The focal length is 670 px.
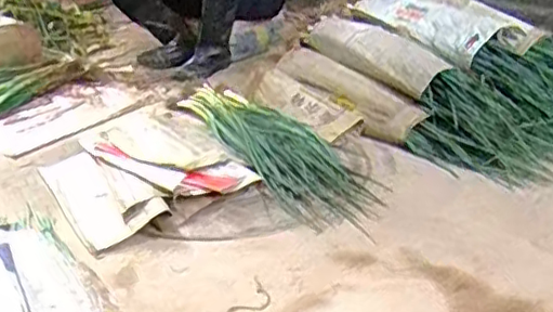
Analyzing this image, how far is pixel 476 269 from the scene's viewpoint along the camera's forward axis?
1.301 m

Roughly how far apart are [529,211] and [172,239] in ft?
2.599

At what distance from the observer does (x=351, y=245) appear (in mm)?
1392

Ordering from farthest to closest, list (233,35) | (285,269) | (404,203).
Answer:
(233,35) → (404,203) → (285,269)

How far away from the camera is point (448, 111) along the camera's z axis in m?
1.775

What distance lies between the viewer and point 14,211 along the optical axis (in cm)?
161.5

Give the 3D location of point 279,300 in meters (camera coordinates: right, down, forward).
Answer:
(0.006, 0.266, 1.231)

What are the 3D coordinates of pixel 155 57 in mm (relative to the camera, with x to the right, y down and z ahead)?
(-474, -383, 2616)

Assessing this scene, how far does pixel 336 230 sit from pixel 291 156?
0.335 m

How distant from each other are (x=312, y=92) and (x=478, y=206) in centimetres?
63.9

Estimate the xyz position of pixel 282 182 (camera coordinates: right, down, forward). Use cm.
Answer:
(1.6, 6.5, 164.6)

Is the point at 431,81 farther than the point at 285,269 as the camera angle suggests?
Yes

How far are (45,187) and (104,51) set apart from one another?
1.210 m

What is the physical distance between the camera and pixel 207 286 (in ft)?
4.218

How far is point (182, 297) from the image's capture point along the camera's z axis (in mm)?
1251

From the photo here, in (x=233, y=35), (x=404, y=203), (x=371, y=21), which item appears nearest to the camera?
(x=404, y=203)

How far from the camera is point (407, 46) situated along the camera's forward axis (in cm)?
192.5

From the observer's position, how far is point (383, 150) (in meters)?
1.817

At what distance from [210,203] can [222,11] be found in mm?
1034

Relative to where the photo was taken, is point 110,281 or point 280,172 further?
point 280,172

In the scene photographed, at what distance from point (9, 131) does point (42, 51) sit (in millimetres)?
507

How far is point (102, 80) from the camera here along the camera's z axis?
8.539 ft

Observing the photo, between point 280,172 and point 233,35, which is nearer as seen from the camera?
point 280,172
